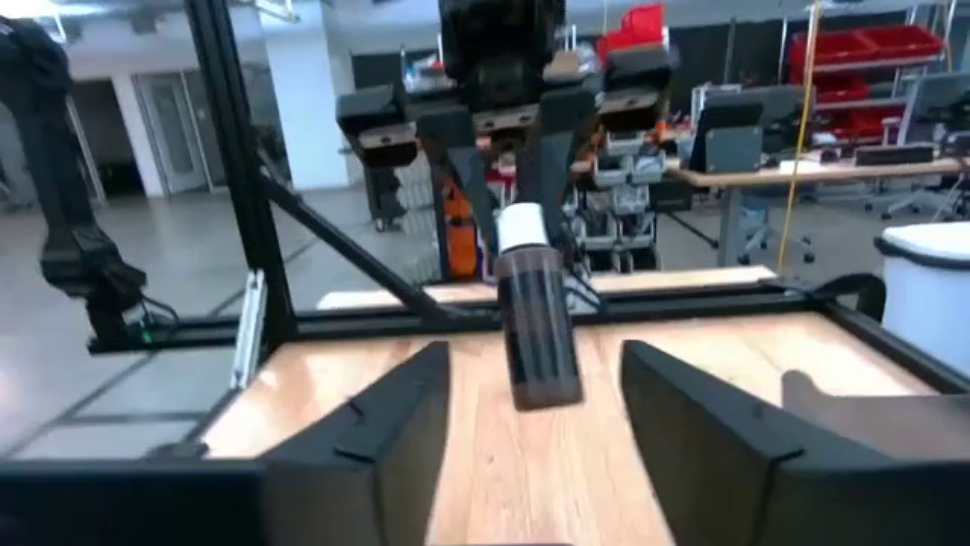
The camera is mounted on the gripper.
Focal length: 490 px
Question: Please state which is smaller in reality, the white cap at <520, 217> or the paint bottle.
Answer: white cap

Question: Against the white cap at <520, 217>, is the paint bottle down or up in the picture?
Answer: down

